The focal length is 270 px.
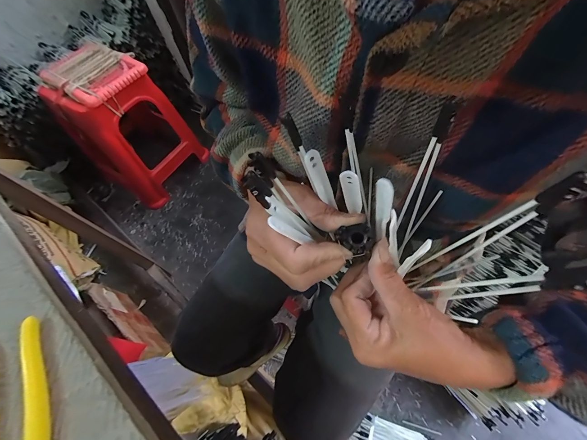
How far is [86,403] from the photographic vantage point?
194 mm

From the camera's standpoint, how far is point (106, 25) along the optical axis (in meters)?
1.24

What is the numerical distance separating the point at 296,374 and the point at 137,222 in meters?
1.19

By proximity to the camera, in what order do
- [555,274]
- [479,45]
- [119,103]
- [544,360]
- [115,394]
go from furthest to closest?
1. [119,103]
2. [555,274]
3. [115,394]
4. [544,360]
5. [479,45]

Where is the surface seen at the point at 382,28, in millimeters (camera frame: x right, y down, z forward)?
(46, -98, 137)

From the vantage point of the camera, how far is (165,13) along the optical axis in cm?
114.5

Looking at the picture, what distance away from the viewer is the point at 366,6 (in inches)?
5.33

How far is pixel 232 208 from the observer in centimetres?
123.2

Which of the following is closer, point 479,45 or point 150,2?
point 479,45

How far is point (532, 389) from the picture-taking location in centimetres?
16.7

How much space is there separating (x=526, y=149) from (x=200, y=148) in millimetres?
1397

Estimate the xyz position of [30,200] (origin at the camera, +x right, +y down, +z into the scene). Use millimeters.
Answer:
(-585, -43, 602)

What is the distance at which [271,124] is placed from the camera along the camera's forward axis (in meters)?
0.26

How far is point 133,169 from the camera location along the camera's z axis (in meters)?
1.17

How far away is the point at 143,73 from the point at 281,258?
1.10 meters

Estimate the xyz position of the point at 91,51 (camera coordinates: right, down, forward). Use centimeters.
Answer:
(-78.9, -66.0, 105.6)

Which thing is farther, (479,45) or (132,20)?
(132,20)

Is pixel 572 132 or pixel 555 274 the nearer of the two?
pixel 572 132

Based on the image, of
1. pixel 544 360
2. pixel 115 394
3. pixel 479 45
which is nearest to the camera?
pixel 479 45

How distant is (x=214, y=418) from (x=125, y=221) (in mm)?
1006

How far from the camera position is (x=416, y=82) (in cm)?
15.6

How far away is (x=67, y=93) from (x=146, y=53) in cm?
54.2

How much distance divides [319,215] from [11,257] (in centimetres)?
30.3
